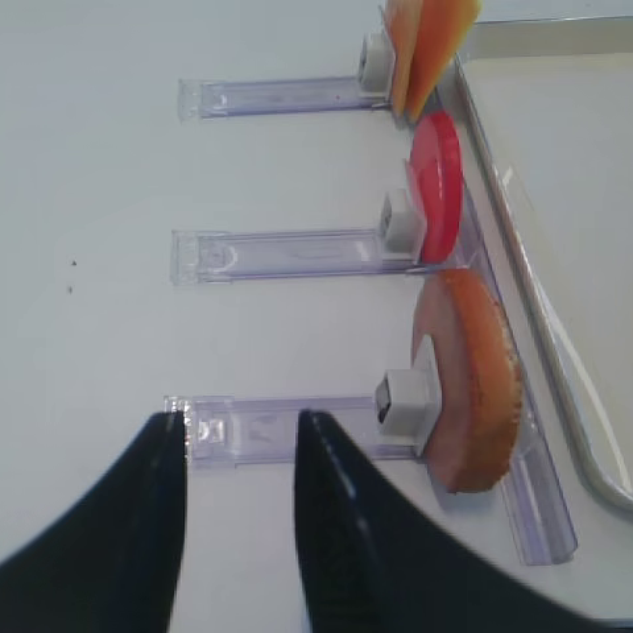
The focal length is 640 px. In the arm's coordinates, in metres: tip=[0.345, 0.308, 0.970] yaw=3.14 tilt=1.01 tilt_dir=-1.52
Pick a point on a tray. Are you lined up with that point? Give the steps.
Tray: at (558, 92)
Going straight down, the gripper lands at: (274, 620)
Gap right in the picture ~ 0.219 m
Gap up in the picture ~ 0.338 m
Picture right, in the arm's axes = (cos(yaw), sin(yaw)) = (cos(3.14), sin(3.14)) = (-1.000, 0.002)
Picture up, in the arm's axes = (-sin(yaw), cos(yaw)) = (-0.002, -1.000)
Move = gap right * picture right + gap up * picture up = 0.219 * (-1.000, 0.002) + 0.338 * (-0.002, -1.000) = (-0.220, -0.338) m
Target = tip + move = (0.345, 0.308) + (-0.220, -0.338) = (0.125, -0.030) m
Distance to move = sqrt((-0.220)**2 + (-0.338)**2) = 0.403 m
Lined up (within 0.02 m)? 0.403 >= 0.02, so no
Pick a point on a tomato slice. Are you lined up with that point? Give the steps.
Tomato slice: at (435, 168)
Going straight down, the gripper lands at: (274, 620)
Gap right in the picture ~ 0.096 m
Gap up in the picture ~ 0.200 m
Picture right, in the arm's axes = (cos(yaw), sin(yaw)) = (cos(3.14), sin(3.14)) = (-1.000, 0.002)
Picture up, in the arm's axes = (-sin(yaw), cos(yaw)) = (-0.002, -1.000)
Move = gap right * picture right + gap up * picture up = 0.096 * (-1.000, 0.002) + 0.200 * (-0.002, -1.000) = (-0.096, -0.200) m
Target = tip + move = (0.345, 0.308) + (-0.096, -0.200) = (0.249, 0.108) m
Distance to move = sqrt((-0.096)**2 + (-0.200)**2) = 0.222 m
Lined up (within 0.02 m)? 0.222 >= 0.02, so no
